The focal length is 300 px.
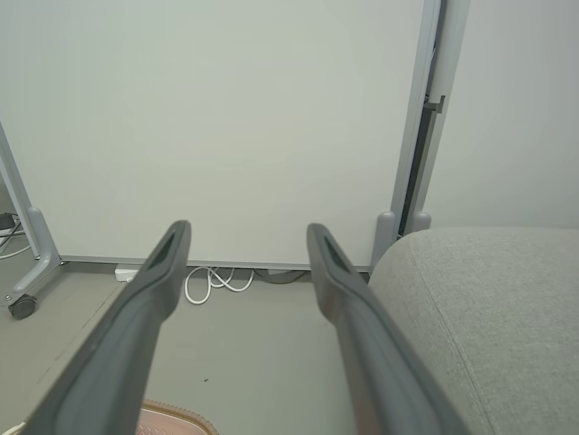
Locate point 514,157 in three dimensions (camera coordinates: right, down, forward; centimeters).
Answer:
(47.3, -12.6, 67.3)

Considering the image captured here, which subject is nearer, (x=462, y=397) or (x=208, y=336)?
(x=462, y=397)

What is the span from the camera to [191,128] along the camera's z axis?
2.111 feet

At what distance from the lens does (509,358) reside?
25.9 cm

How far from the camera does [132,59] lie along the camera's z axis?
57.4cm

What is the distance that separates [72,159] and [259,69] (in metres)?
0.517

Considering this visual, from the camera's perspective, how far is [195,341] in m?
0.670

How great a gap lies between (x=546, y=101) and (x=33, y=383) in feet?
3.906

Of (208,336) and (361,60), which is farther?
(208,336)

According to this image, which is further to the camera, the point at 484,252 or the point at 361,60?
the point at 361,60

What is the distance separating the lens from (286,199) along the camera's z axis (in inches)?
28.50

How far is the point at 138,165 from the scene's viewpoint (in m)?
0.683

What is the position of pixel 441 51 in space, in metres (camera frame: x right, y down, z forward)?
(0.285, -0.312, 0.582)

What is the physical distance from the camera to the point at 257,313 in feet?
2.480

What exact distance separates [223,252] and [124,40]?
0.545m

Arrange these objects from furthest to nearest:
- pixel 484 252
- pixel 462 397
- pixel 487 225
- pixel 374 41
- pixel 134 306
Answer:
1. pixel 487 225
2. pixel 374 41
3. pixel 484 252
4. pixel 462 397
5. pixel 134 306

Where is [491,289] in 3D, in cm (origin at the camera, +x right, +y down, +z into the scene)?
(20.8, 7.5, 32.8)

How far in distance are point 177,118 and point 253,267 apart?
0.433 m

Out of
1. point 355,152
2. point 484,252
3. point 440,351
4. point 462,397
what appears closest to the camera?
point 462,397

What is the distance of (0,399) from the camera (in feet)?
1.653

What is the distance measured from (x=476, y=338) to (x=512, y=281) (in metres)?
0.093

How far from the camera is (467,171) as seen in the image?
69.0cm

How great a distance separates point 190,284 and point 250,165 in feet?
1.339
